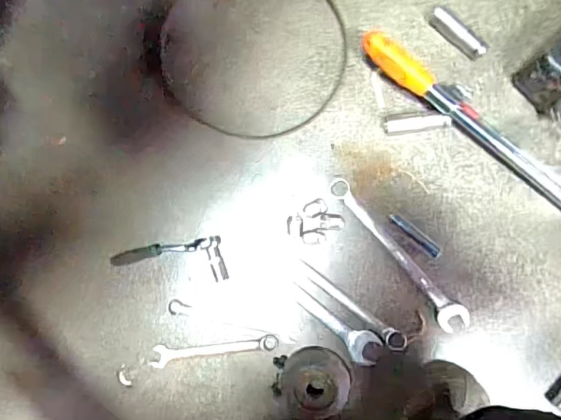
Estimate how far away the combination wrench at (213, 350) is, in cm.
63.2
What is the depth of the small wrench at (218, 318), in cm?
63.0
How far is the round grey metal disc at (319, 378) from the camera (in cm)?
59.8
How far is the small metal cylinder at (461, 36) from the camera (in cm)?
58.2
